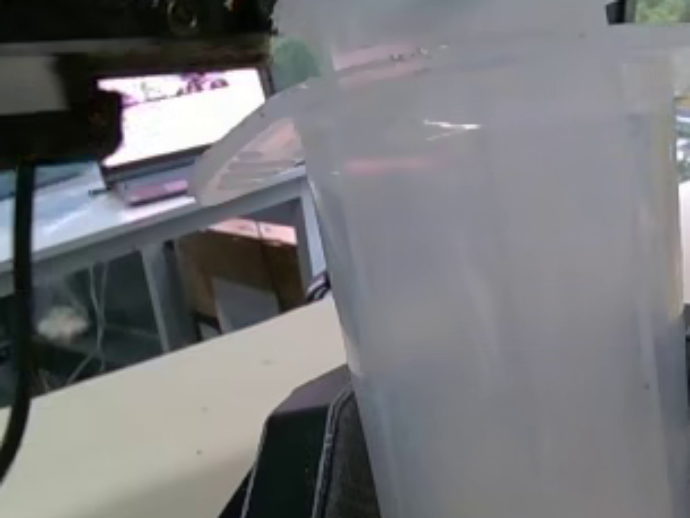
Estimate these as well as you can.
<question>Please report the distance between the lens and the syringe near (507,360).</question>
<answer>2.9 inches</answer>
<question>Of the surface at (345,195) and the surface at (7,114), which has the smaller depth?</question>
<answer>The surface at (345,195)</answer>
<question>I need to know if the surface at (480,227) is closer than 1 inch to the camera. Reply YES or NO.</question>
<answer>NO</answer>
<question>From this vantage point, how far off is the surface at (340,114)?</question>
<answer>3.0 inches</answer>
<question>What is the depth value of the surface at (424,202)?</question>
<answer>2.9 inches</answer>
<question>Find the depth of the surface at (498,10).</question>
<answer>3.1 inches</answer>
